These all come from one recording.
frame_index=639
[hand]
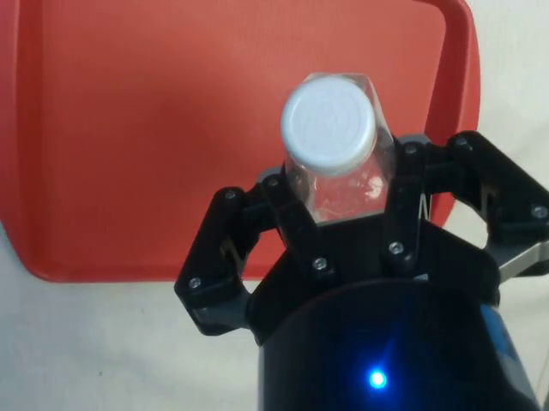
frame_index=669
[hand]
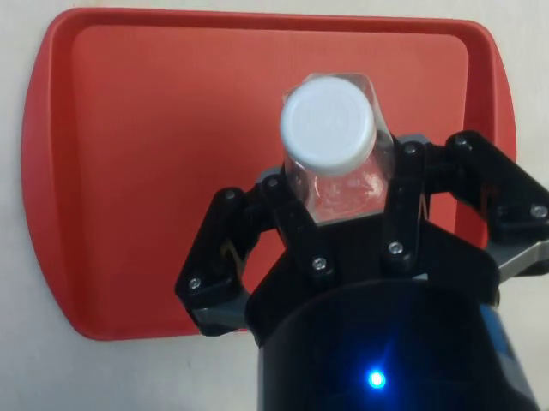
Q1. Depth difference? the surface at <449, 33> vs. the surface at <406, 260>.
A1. 0.301 m

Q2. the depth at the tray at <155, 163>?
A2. 0.421 m

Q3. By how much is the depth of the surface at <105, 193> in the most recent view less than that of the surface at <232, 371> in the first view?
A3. 0.083 m

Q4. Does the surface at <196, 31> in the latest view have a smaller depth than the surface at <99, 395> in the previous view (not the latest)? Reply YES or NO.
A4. YES

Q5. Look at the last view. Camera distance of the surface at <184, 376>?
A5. 0.465 m

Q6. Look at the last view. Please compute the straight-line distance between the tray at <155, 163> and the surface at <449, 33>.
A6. 0.264 m

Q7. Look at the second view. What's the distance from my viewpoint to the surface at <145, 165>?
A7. 0.420 m

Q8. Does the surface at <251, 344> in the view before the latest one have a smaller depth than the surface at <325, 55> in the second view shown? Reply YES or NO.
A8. NO

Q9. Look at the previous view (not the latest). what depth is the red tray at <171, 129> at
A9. 0.413 m

